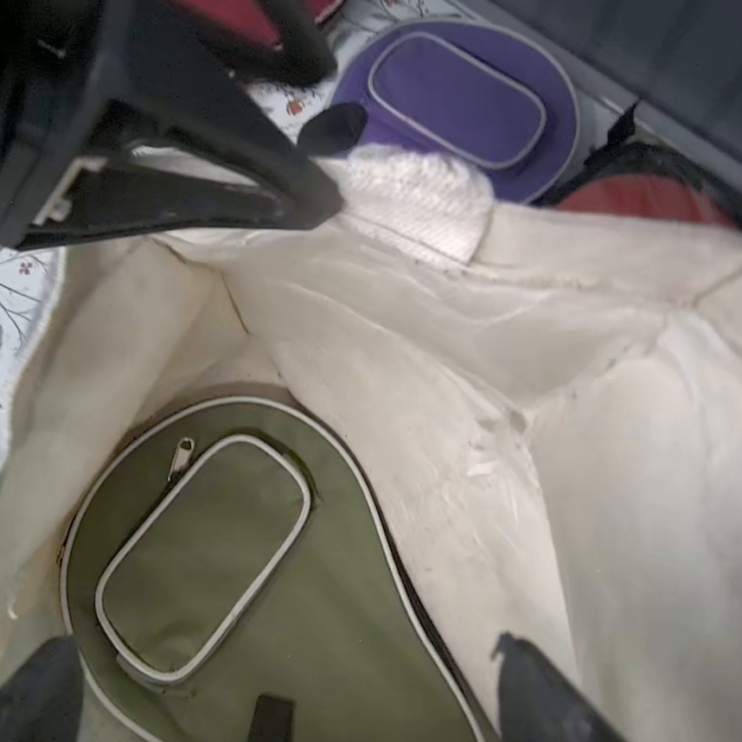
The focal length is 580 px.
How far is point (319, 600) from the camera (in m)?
0.337
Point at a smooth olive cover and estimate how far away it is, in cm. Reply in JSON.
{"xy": [205, 553], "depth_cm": 35.1}
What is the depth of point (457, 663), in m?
0.307
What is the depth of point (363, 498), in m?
0.341
